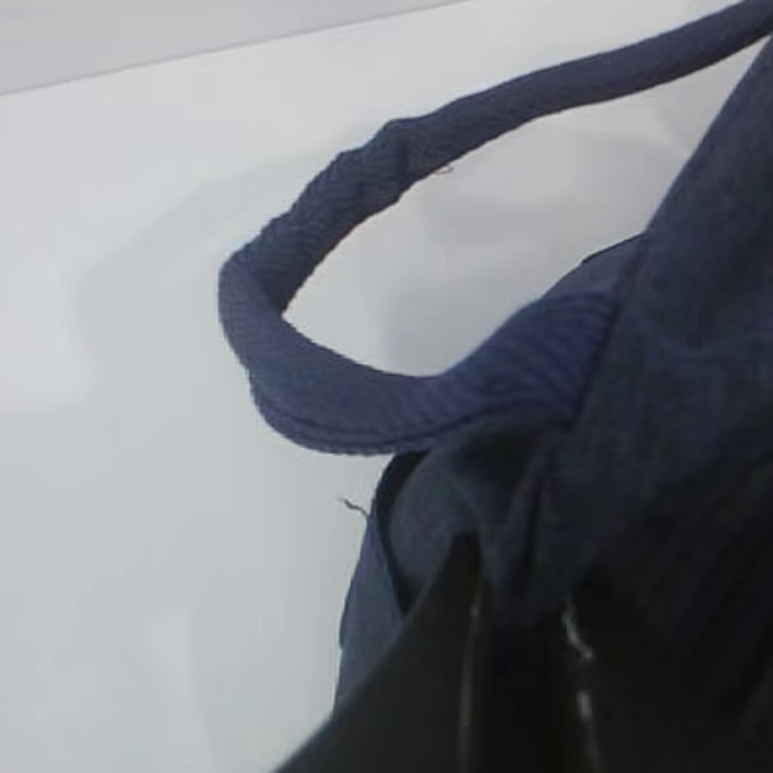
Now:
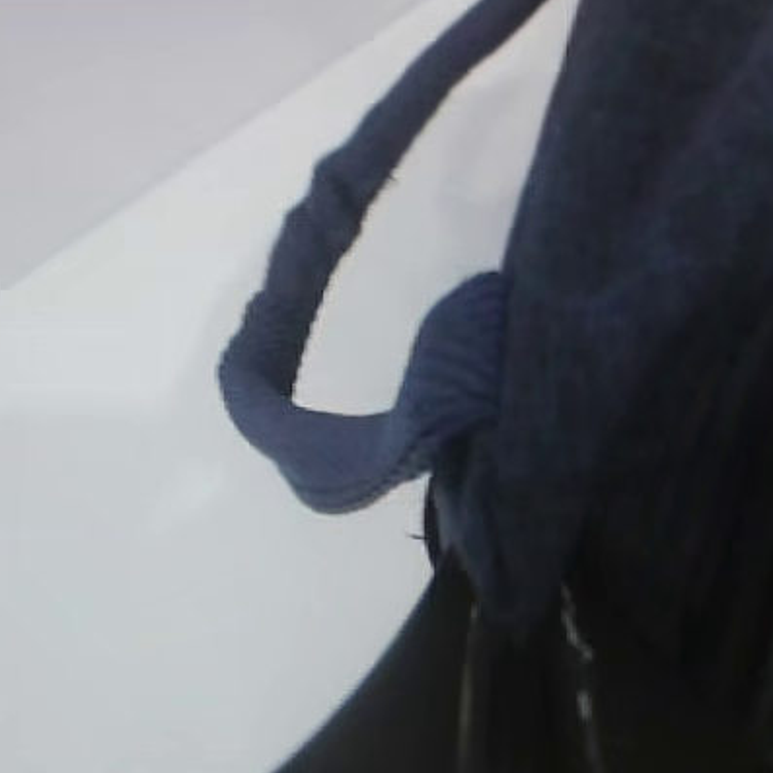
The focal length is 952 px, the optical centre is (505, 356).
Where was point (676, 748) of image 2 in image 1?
on the gripper
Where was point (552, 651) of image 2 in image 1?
on the gripper
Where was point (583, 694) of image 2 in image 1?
on the gripper
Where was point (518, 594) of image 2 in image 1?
on the gripper
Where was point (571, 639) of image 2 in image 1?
on the gripper
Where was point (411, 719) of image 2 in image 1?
on the gripper
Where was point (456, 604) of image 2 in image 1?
on the gripper
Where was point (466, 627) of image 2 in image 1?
on the gripper
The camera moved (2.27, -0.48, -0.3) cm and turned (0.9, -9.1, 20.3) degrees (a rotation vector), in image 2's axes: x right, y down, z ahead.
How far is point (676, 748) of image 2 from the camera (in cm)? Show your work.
Same point in image 1: it moves with the camera, so can't triangulate
Estimated depth ≈ 7.3 cm
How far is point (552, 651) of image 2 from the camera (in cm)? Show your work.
Same point in image 1: it moves with the camera, so can't triangulate
Estimated depth ≈ 8.9 cm
